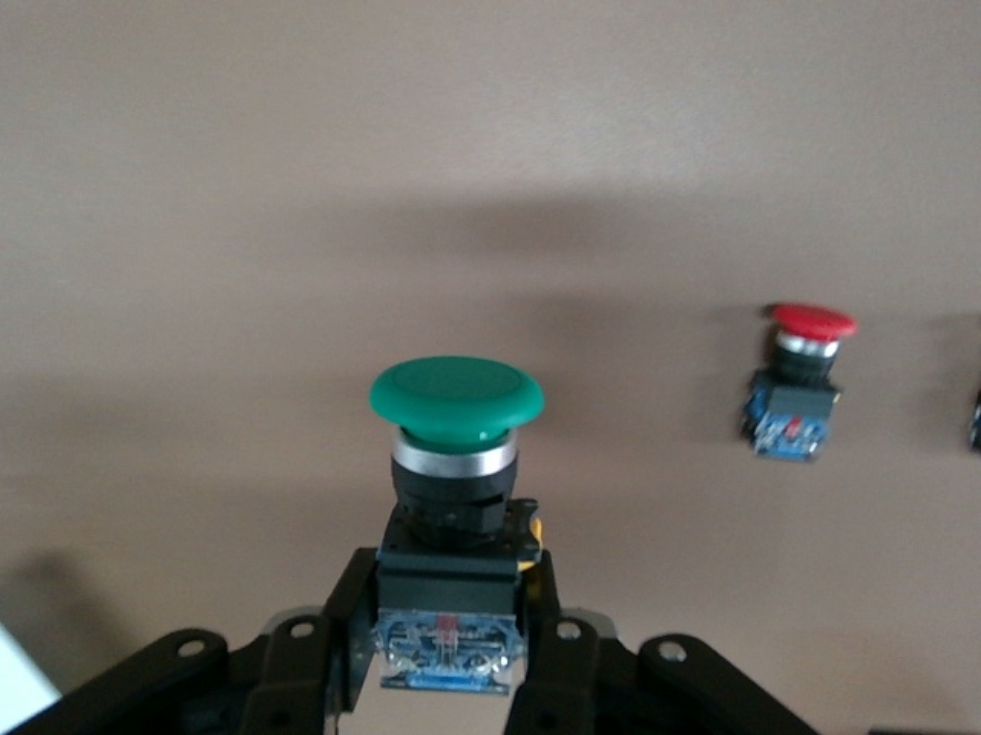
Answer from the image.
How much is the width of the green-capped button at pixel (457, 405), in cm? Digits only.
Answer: 3.9
